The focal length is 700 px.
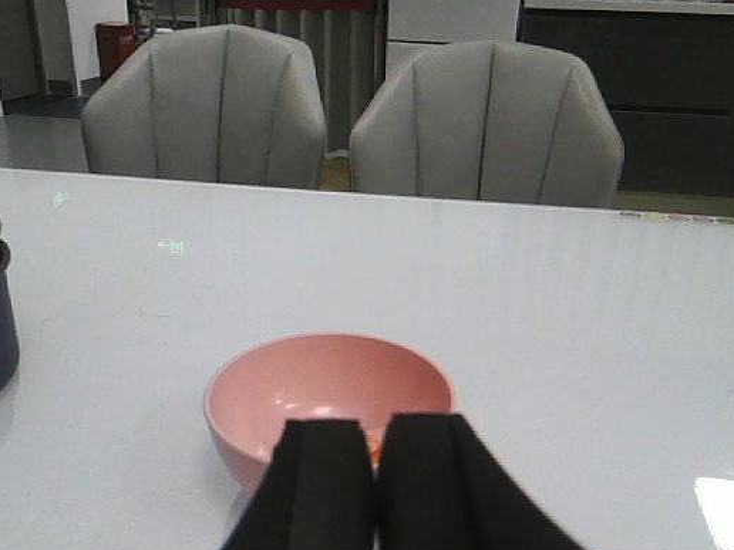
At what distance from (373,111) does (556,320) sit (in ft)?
2.500

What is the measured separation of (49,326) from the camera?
56.4cm

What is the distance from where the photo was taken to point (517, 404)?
1.576 ft

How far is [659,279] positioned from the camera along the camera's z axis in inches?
27.30

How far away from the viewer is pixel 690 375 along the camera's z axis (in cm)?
52.4

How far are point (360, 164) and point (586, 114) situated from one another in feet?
1.308

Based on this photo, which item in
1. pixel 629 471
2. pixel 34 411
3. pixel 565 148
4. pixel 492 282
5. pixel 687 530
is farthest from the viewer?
pixel 565 148

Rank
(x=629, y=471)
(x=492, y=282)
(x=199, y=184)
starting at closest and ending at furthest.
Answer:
(x=629, y=471) → (x=492, y=282) → (x=199, y=184)

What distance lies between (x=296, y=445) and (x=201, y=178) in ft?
4.589

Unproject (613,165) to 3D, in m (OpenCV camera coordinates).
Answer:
(0.411, -0.183, 1.180)

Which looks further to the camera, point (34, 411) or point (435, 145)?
point (435, 145)

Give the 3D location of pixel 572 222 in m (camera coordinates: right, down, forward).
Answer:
(0.247, -0.063, 0.848)

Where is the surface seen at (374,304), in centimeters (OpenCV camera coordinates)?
(0.7, 2.7, 62.1)

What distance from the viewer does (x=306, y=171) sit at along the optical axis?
130.4 cm

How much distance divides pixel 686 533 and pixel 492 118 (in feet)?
3.411

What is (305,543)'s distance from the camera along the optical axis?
0.081 meters

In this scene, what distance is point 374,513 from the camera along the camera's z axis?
0.304 feet

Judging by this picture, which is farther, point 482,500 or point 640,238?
point 640,238

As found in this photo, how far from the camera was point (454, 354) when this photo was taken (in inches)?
21.30

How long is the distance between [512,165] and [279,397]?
0.967 metres

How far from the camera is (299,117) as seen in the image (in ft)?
4.281

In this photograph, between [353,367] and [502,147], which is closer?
[353,367]

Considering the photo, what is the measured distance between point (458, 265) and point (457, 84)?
70.0cm
